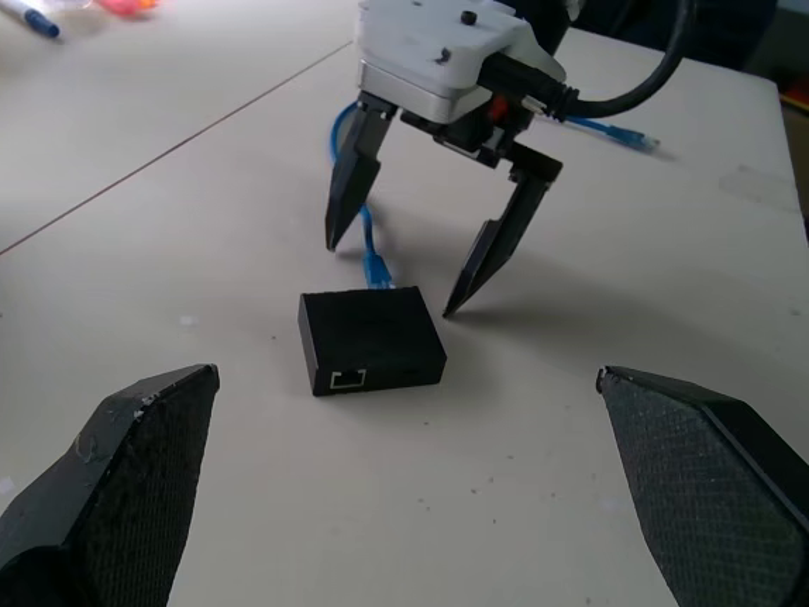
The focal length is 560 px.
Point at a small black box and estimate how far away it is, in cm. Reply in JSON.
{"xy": [368, 338], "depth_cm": 23.9}
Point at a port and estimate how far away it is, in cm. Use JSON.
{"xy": [344, 379], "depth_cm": 23.1}
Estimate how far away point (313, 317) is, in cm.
24.2
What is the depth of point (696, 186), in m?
0.420
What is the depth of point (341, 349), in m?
0.232
